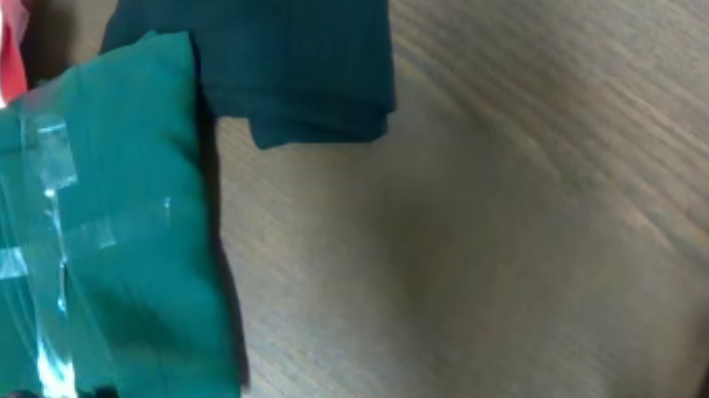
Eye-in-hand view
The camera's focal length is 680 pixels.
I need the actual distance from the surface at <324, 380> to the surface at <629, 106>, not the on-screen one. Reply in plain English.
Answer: The segment joining the surface at <324, 380> and the surface at <629, 106> has a length of 23.1 cm.
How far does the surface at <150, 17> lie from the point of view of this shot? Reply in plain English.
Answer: The distance between the lens and the surface at <150, 17> is 32.0 cm.
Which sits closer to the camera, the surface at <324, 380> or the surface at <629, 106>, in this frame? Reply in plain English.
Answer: Between the surface at <324, 380> and the surface at <629, 106>, the lens is nearest to the surface at <324, 380>.
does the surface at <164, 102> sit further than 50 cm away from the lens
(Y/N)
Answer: N
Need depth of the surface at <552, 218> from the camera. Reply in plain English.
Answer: The range from the camera to the surface at <552, 218> is 36.5 cm.
